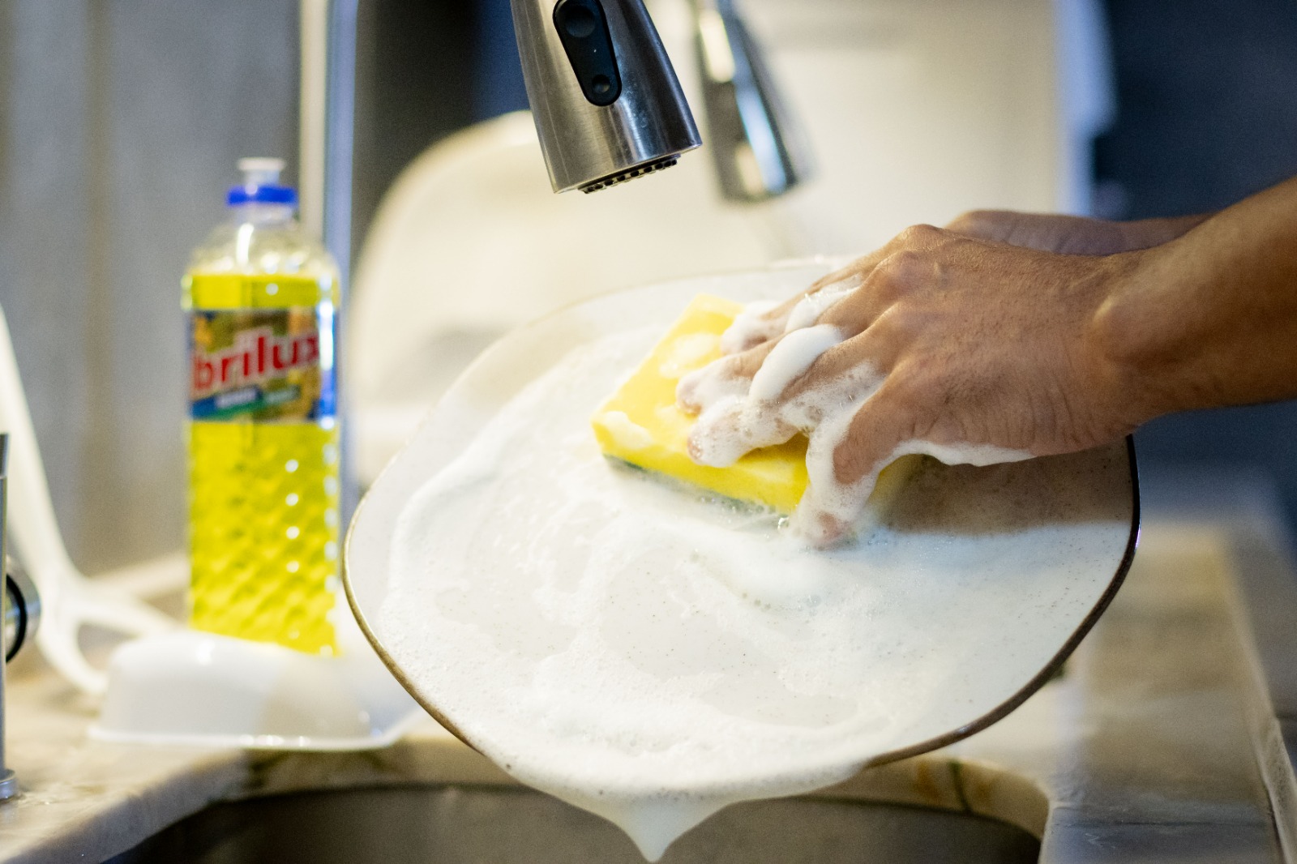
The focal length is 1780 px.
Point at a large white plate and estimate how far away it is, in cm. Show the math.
Pixel: (947, 628)
Opposite edges: (415, 434), (1109, 596)
Span in pixels = sqrt((1109 - 415)**2 + (596 - 434)**2) = 713 px
Physical span ~ 23.6 cm
Depth = focal length * physical span / span in pixels = 1780 * 23.6 / 713 = 58.9 cm
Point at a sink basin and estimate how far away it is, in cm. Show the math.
Pixel: (563, 831)
Opposite edges: (116, 857), (1037, 844)
Span in pixels = sqrt((1037 - 116)**2 + (857 - 844)**2) = 921 px
Physical span ~ 35.2 cm
Depth = focal length * physical span / span in pixels = 1780 * 35.2 / 921 = 68.0 cm
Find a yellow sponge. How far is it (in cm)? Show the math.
Pixel: (668, 427)
Opposite edges: (645, 360), (780, 510)
Span in pixels = sqrt((780 - 645)**2 + (510 - 360)**2) = 202 px
Physical span ~ 7.4 cm
Depth = focal length * physical span / span in pixels = 1780 * 7.4 / 202 = 65.2 cm
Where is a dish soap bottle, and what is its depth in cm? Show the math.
Pixel: (265, 423)
Opposite edges: (257, 159), (269, 641)
Span in pixels = sqrt((269 - 257)**2 + (641 - 159)**2) = 482 px
Physical span ~ 20.5 cm
Depth = focal length * physical span / span in pixels = 1780 * 20.5 / 482 = 75.7 cm
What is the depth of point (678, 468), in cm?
64.4
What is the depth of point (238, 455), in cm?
73.9
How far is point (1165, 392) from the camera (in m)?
0.537
